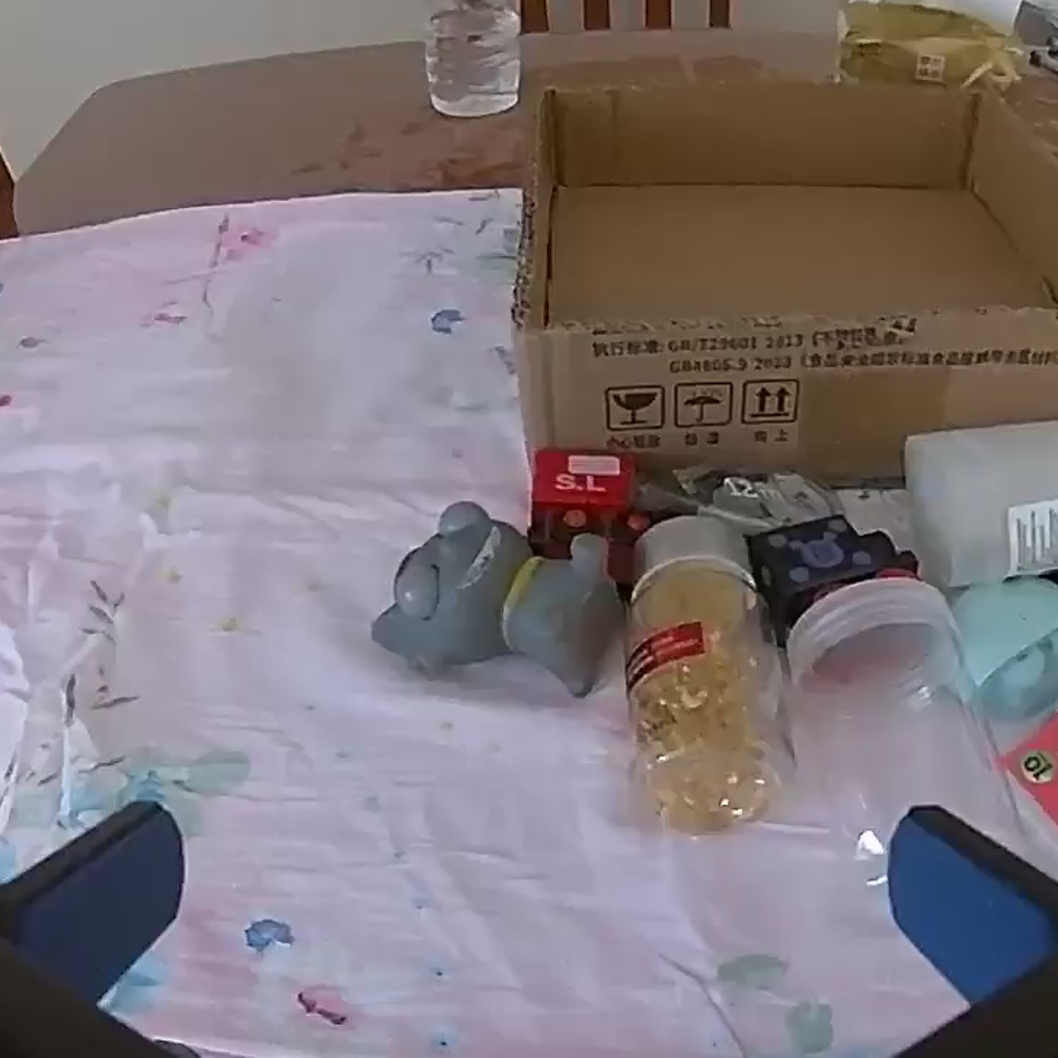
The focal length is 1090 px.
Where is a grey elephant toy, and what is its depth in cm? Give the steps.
Pixel: (473, 587)
Edges: (395, 574), (616, 634)
Apparent span = √((616 - 395)² + (634 - 574)²) = 229 px
Physical span ≈ 7.1 cm
Distance from the camera = focal length × physical span / apparent span = 1090 × 7.1 / 229 = 33.8 cm
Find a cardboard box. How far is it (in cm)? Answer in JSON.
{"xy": [805, 278], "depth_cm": 48.6}
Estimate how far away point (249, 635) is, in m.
0.366
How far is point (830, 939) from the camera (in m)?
0.278
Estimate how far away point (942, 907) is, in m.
0.118
